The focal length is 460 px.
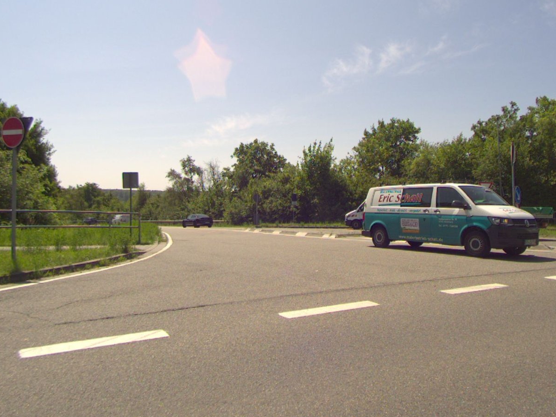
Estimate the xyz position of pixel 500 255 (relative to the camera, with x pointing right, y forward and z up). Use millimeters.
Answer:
(5475, 11458, -1103)

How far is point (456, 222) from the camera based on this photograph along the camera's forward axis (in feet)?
40.3

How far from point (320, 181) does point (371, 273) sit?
33.5 meters

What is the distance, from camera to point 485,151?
3633 cm

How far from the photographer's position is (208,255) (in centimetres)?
1127

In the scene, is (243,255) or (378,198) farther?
(378,198)

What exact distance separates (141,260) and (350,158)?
1390 inches

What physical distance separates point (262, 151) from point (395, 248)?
44.8m

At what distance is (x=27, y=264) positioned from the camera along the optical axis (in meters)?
8.31

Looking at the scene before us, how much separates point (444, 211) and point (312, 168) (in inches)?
1153

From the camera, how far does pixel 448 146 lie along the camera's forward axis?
124 ft

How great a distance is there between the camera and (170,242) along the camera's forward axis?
15.2m

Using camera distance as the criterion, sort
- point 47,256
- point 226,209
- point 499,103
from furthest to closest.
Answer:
point 226,209 > point 499,103 > point 47,256

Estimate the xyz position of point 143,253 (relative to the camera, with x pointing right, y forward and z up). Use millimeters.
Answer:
(-3470, 11672, -1117)

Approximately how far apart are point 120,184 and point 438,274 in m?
12.7

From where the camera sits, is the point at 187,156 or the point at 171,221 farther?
the point at 187,156

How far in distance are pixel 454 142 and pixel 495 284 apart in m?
33.2

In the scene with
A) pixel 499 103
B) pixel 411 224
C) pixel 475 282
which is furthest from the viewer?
pixel 499 103

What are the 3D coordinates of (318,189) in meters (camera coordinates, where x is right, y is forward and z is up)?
(3.64, 41.77, 1.71)

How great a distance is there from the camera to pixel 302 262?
32.0 ft

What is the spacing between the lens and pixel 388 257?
10.8m

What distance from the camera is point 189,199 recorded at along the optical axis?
2459 inches

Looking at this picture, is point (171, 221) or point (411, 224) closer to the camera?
point (411, 224)
